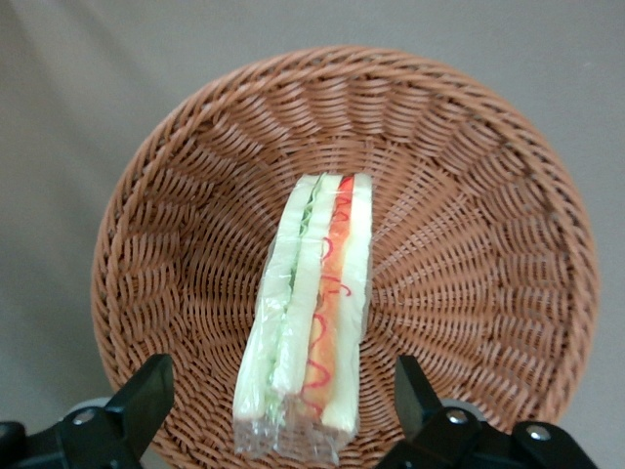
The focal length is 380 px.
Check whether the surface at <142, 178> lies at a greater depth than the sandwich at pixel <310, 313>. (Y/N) Y
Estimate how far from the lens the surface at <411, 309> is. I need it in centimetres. 25.8 cm
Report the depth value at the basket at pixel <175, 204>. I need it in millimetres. 239 mm
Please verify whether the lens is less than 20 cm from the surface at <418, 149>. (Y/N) N
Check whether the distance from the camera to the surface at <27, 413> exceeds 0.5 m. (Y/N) N
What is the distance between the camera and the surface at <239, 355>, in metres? 0.266 m
